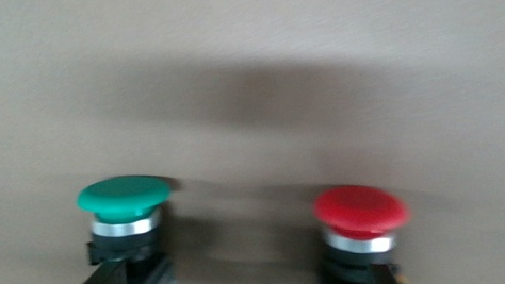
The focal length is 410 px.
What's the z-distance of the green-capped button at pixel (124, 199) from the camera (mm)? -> around 172 mm
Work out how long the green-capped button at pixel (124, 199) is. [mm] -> around 37 mm
